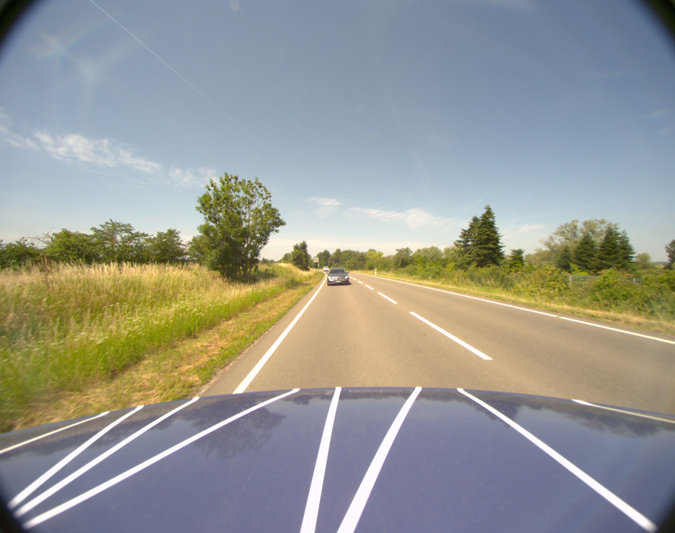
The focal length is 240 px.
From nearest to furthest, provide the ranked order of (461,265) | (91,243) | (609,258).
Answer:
(91,243) → (609,258) → (461,265)

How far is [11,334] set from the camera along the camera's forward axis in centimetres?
442

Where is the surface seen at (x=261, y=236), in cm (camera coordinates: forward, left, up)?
(1861, 605, 252)

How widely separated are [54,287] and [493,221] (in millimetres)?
46400

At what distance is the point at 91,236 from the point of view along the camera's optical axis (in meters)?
29.1

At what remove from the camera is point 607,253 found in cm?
3702

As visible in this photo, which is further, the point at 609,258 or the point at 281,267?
the point at 609,258

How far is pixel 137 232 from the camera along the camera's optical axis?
104 feet

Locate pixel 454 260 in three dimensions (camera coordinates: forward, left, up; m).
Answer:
(78.70, -38.52, 3.00)

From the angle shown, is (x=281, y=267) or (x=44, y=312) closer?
(x=44, y=312)

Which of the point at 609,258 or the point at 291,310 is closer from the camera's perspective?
the point at 291,310

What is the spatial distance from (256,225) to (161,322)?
15.6 metres

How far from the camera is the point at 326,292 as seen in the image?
15.5 meters

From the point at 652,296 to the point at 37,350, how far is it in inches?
609

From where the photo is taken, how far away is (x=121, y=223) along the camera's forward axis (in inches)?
1166

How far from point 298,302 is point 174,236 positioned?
1171 inches

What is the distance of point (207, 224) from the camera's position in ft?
45.0

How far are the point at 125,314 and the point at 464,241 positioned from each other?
2893 inches

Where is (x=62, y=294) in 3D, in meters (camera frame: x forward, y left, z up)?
(6.04, 7.03, -0.65)

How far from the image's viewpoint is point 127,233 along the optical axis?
30431 mm

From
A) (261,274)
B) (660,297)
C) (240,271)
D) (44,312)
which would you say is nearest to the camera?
(44,312)

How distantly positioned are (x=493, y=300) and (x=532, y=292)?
13.6 ft

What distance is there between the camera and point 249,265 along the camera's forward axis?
19.7 m
